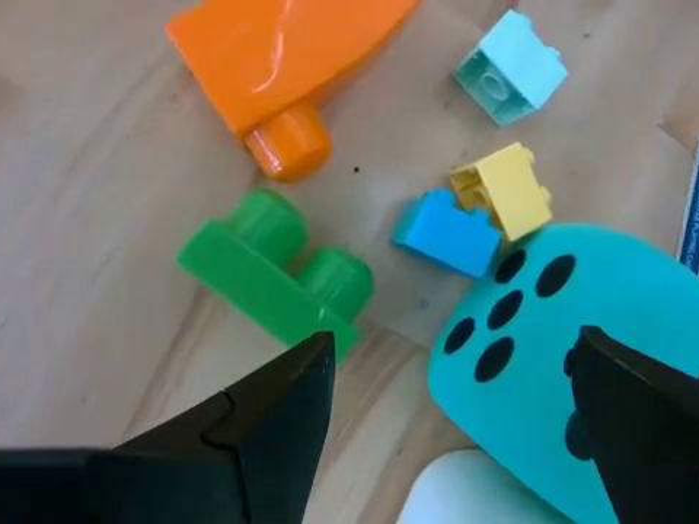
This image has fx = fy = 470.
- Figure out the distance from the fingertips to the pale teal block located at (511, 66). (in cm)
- 11 cm
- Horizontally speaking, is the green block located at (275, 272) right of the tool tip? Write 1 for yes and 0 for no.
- 0
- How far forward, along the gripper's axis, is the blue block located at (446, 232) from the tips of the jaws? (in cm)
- 6 cm
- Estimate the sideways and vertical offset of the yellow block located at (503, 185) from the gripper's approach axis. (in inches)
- 1 in to the right, 1 in up
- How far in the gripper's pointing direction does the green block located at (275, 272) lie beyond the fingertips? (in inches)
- 2 in
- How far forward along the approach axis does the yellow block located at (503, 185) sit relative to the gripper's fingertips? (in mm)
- 73 mm
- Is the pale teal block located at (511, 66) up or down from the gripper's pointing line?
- up
